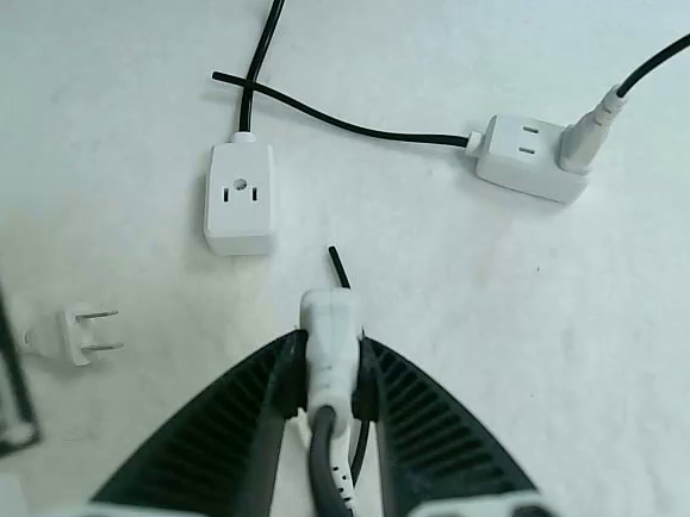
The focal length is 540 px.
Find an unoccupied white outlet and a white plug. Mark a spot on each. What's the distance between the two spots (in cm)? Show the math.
Unoccupied white outlet: pixel (238, 199), depth ~ 22.9 cm
White plug: pixel (327, 313), depth ~ 13.7 cm
Gap in the image plane ~ 5.8 cm
Depth gap = 22.9 - 13.7 = 9.2 cm
Distance = sqrt(gap in the image plane**2 + depth gap**2) = sqrt(5.8**2 + 9.2**2) = 10.9 cm
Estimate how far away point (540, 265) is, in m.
0.240
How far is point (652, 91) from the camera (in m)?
0.281
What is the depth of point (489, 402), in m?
0.216
